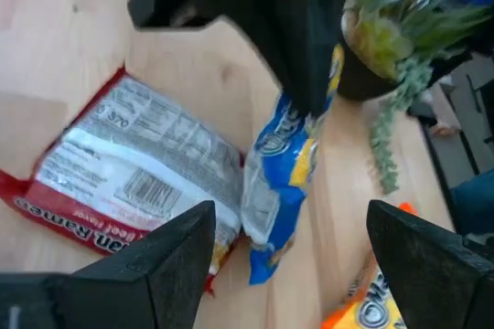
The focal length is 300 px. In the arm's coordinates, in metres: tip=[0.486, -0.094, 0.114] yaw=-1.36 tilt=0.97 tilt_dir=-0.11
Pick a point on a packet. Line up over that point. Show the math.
Packet: pixel (137, 163)
Where the gripper would land: (212, 276)
Gap right in the picture ≈ -0.061 m
Gap up in the picture ≈ 0.051 m
Picture right, in the arm's axes = (cos(yaw), sin(yaw)) = (cos(-1.36), sin(-1.36)) = (0.209, -0.978)
Picture up, in the arm's axes = (-sin(yaw), cos(yaw)) = (0.978, 0.209)
Move = gap right × picture right + gap up × picture up = -0.061 × (0.209, -0.978) + 0.051 × (0.978, 0.209) = (0.037, 0.070) m
Goal = tip + move = (0.486, -0.094) + (0.037, 0.070) = (0.523, -0.024) m
Distance to move = √(0.037² + 0.070²) = 0.079 m
Lined up before moving (within 0.02 m)? 0.079 ≥ 0.02, so no
